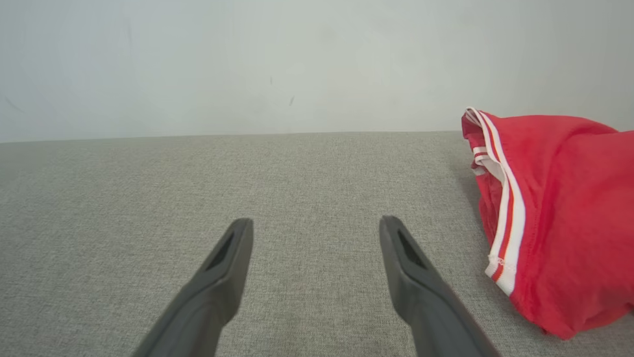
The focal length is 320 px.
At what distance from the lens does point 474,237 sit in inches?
8.67

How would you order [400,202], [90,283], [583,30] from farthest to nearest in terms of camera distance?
[583,30], [400,202], [90,283]

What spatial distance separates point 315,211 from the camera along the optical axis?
256mm

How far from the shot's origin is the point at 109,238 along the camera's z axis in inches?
9.53

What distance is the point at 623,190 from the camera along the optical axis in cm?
17.5

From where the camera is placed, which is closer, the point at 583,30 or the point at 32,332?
the point at 32,332

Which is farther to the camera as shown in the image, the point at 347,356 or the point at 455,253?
the point at 455,253

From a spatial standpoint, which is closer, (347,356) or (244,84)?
(347,356)

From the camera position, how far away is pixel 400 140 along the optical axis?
38.7cm

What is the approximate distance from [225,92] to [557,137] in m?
0.502

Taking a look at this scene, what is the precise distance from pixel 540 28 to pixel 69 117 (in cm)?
82.5

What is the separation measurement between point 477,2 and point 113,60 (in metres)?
0.592

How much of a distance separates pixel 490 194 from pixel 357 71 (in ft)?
1.232

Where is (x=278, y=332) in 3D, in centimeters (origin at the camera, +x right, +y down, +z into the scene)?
(-2.2, 8.6, 16.9)

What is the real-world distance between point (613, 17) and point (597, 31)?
27 millimetres

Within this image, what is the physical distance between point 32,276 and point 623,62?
30.34 inches

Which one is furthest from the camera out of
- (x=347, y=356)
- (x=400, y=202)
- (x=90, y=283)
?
(x=400, y=202)

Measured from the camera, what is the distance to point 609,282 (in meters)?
0.134

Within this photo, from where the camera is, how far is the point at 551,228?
171 millimetres

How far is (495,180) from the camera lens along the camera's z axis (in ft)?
0.769

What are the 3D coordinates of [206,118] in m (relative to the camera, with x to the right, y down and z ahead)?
(-0.202, -0.108, 0.604)

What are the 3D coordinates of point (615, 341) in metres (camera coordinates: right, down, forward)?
(0.161, 0.087, 0.151)

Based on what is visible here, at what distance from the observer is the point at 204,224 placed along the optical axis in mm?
249
